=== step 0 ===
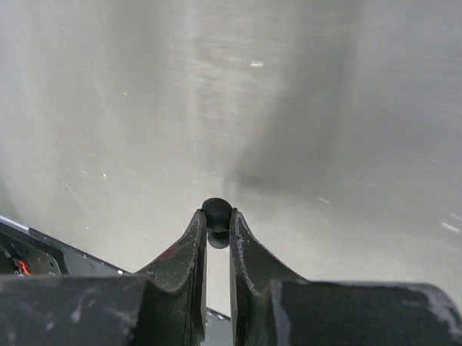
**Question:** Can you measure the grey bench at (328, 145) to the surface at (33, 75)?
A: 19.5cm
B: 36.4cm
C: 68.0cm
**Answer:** A

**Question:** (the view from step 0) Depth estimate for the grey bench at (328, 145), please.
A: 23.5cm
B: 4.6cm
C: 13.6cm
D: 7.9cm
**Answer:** C

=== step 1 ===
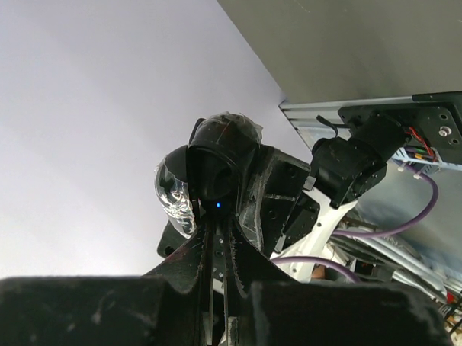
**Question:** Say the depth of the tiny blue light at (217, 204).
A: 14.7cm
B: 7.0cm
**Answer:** A

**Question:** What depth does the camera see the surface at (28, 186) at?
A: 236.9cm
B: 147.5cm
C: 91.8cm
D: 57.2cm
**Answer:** D

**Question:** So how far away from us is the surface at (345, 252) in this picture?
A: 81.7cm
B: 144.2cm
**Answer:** A

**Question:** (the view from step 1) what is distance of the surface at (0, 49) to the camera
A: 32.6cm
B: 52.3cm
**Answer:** B

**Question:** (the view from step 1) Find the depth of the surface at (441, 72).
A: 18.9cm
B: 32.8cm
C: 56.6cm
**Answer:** B

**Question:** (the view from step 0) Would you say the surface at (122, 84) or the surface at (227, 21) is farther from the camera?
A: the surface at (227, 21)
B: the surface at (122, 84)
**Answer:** B

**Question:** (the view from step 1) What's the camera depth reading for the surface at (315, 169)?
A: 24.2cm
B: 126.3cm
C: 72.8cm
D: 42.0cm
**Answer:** D

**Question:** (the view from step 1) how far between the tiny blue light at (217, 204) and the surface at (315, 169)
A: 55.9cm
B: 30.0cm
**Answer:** B

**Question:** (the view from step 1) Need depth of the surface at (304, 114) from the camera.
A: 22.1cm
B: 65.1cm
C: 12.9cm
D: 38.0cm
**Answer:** B

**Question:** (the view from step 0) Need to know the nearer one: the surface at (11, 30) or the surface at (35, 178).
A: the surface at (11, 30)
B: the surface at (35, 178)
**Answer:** A

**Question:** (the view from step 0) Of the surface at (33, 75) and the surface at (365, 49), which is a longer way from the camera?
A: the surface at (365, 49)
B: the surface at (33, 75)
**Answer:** B

